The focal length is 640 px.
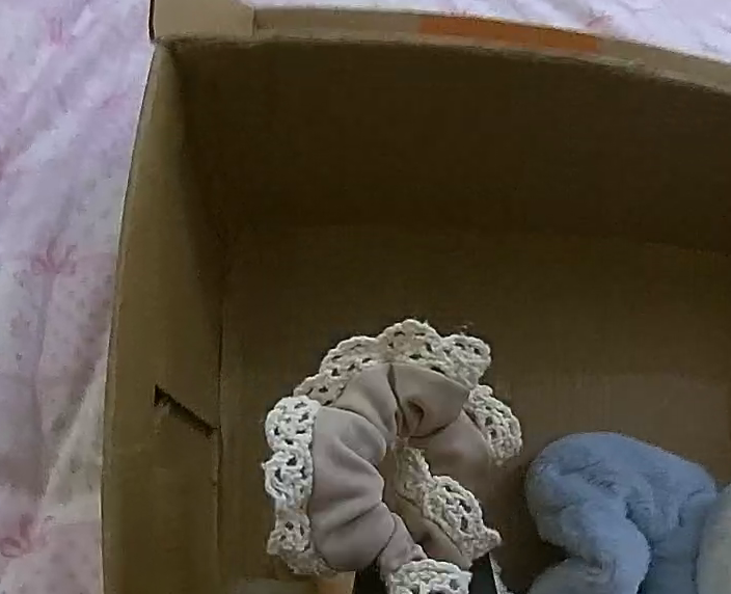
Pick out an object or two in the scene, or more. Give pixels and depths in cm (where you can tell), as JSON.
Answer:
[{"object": "light blue plush", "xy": [648, 558], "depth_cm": 18.2}, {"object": "beige lace-trimmed scrunchie", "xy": [388, 454]}]

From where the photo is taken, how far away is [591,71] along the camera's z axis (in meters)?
0.15

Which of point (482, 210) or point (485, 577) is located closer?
point (485, 577)

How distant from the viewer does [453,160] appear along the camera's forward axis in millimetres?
201

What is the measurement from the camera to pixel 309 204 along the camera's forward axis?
0.750 feet

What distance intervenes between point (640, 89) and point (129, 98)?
30.4 cm

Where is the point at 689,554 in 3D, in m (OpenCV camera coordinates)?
(0.110, 0.085, 0.184)

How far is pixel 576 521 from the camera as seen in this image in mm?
186

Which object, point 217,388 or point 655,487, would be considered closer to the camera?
point 655,487

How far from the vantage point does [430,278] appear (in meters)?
0.24

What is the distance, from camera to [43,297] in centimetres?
26.5

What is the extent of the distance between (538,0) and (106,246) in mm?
439

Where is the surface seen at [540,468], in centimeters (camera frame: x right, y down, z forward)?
(5.9, 5.7, 20.3)

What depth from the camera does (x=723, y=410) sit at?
22.9 cm

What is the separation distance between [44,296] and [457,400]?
22.7 cm

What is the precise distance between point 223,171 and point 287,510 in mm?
137

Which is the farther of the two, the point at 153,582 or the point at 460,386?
the point at 153,582

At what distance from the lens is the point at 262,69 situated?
6.20 inches
